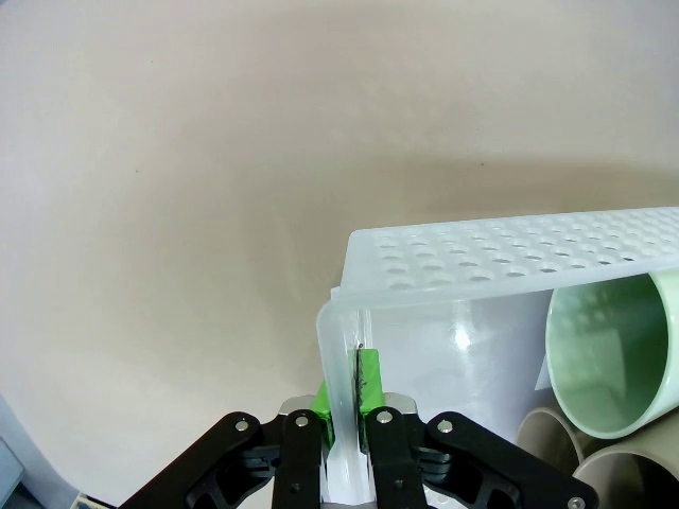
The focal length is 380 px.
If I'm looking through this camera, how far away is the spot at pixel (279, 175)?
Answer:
187 mm
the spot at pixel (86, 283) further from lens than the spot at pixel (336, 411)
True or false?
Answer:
True
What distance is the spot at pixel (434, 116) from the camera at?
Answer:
168 mm
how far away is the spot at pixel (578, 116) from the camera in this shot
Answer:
157 mm
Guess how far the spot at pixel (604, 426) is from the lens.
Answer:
145 mm
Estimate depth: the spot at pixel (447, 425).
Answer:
97 mm
